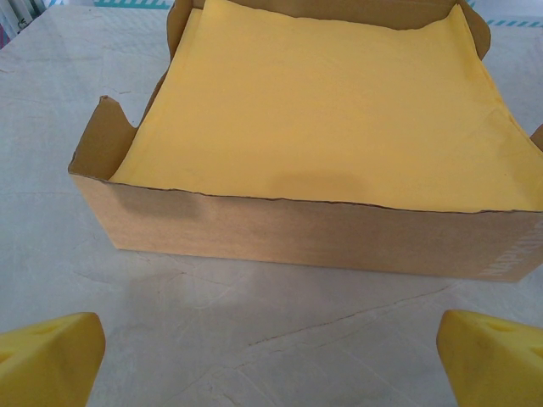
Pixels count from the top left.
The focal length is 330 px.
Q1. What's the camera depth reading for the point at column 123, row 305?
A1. 6.0 in.

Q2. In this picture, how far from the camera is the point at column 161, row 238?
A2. 6.1 in.

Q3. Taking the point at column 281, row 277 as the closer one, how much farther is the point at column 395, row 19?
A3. 3.9 in.

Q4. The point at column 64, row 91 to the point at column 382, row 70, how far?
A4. 9.5 in.

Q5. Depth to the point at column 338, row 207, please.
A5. 4.8 in.

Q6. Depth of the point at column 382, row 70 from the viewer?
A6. 8.9 in.

